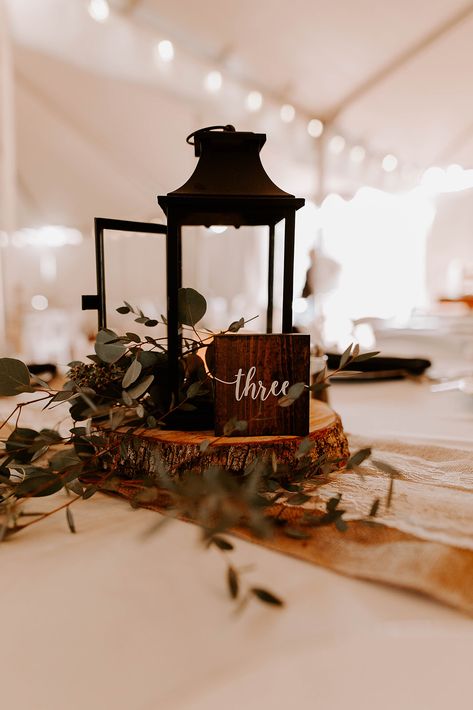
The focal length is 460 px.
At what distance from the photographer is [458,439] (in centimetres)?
77

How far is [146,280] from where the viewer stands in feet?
5.55

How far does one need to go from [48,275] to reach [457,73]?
5.13 meters

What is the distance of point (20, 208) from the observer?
6289mm

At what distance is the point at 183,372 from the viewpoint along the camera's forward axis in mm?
600

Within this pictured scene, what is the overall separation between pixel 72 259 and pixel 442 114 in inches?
177

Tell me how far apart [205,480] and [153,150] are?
15.5ft

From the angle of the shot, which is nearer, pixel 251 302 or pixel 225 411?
pixel 225 411

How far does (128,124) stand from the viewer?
14.2 ft

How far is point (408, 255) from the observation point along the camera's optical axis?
5234 mm

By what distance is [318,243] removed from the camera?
429 cm

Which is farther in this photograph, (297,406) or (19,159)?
(19,159)

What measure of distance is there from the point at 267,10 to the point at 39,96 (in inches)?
97.0

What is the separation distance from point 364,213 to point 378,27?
256cm

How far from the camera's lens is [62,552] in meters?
0.39

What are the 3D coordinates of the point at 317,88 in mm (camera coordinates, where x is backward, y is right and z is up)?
(-3666, 643, 2117)

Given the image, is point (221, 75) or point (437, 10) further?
point (221, 75)

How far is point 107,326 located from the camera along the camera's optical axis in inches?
26.9

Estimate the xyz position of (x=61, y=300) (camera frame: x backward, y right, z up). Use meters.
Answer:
(-5.93, -2.25, 0.70)

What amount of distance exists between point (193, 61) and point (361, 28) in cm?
125

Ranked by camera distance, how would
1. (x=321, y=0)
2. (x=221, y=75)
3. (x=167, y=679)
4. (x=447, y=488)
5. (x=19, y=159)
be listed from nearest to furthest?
(x=167, y=679)
(x=447, y=488)
(x=321, y=0)
(x=221, y=75)
(x=19, y=159)

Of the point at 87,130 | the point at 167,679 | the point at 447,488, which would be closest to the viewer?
the point at 167,679

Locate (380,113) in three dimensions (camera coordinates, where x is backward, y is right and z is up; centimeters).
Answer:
(-393, 123, 206)
